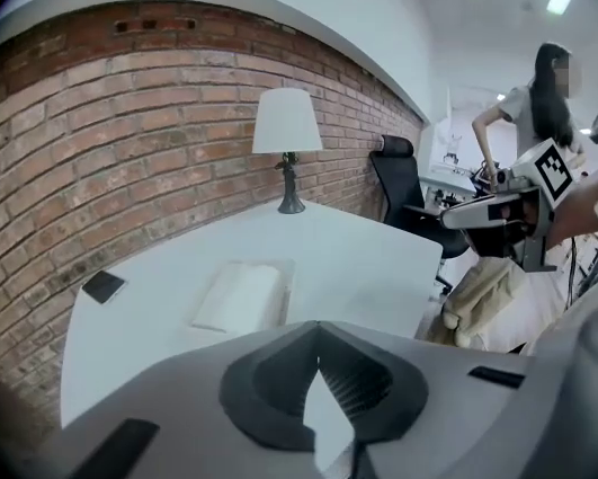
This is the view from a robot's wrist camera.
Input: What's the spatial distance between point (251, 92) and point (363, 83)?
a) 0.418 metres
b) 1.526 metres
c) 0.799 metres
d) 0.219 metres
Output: c) 0.799 metres
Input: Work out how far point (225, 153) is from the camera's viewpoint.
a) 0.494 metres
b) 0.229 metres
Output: a) 0.494 metres
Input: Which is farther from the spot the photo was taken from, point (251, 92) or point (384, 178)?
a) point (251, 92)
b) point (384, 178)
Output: b) point (384, 178)
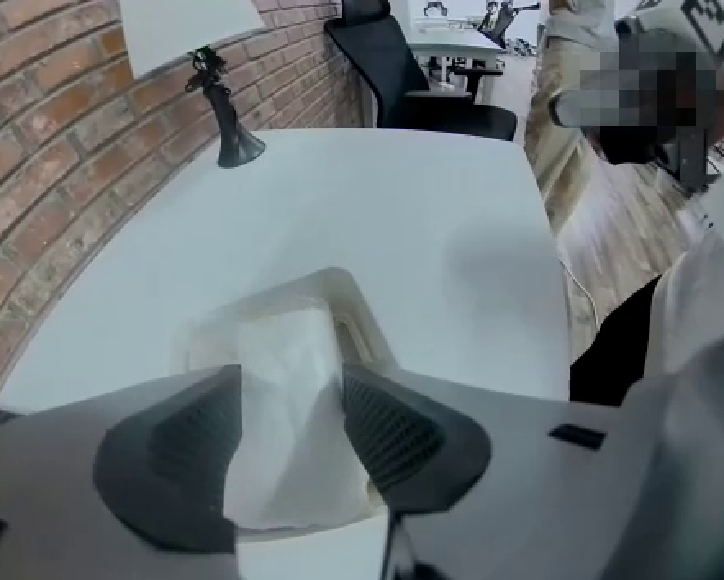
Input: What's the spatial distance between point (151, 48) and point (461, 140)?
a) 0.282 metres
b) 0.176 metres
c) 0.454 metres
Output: c) 0.454 metres
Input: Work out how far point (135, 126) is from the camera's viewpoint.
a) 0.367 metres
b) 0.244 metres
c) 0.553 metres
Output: b) 0.244 metres
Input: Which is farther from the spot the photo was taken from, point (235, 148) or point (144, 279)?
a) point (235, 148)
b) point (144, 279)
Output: a) point (235, 148)
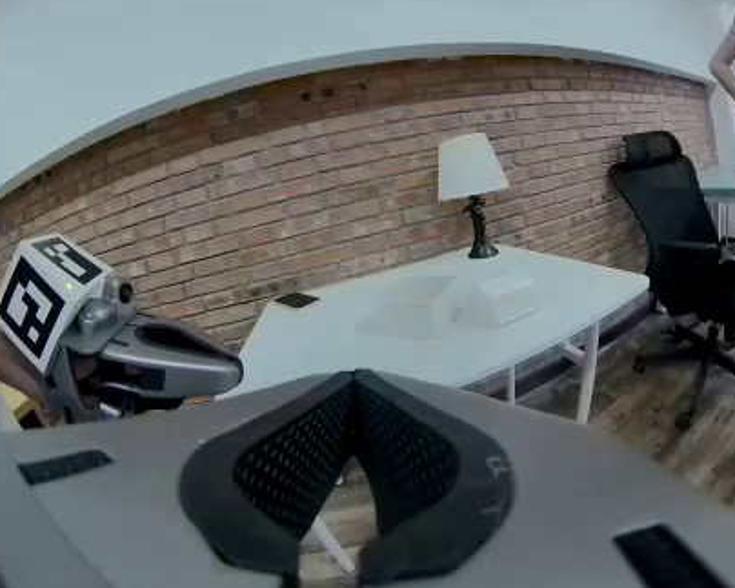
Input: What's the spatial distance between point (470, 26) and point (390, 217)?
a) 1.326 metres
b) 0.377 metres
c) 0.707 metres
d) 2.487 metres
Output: c) 0.707 metres
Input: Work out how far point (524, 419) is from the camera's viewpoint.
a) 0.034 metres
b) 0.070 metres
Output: b) 0.070 metres
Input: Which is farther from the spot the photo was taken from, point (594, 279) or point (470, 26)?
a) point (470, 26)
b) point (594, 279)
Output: a) point (470, 26)
